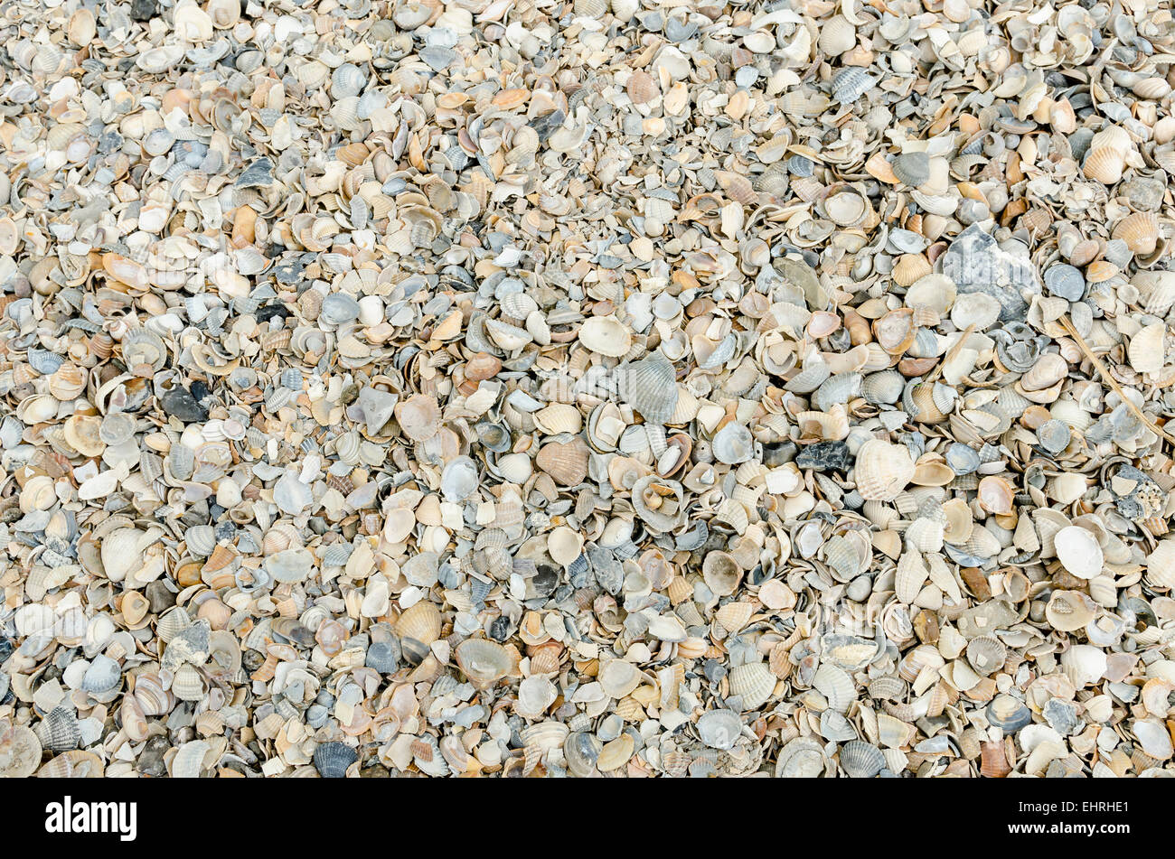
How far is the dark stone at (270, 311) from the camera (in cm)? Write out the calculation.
Endpoints: (255, 317), (288, 310)
Physical span ≈ 2.0 cm
Apparent span = √((288 - 255)² + (317 - 310)²) = 34 px
Focal length ≈ 1820 px
Depth = focal length × physical span / apparent span = 1820 × 2.0 / 34 = 107.1 cm
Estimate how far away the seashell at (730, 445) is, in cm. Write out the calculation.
Endpoints: (732, 421), (732, 464)
Physical span ≈ 2.5 cm
Apparent span = 464 - 421 = 43 px
Depth = focal length × physical span / apparent span = 1820 × 2.5 / 43 = 105.8 cm
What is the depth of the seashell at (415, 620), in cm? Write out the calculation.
Endpoints: (394, 625), (441, 625)
Physical span ≈ 2.6 cm
Apparent span = 441 - 394 = 47 px
Depth = focal length × physical span / apparent span = 1820 × 2.6 / 47 = 100.7 cm
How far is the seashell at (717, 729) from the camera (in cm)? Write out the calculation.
Endpoints: (696, 726), (742, 726)
Physical span ≈ 2.5 cm
Apparent span = 742 - 696 = 46 px
Depth = focal length × physical span / apparent span = 1820 × 2.5 / 46 = 98.9 cm
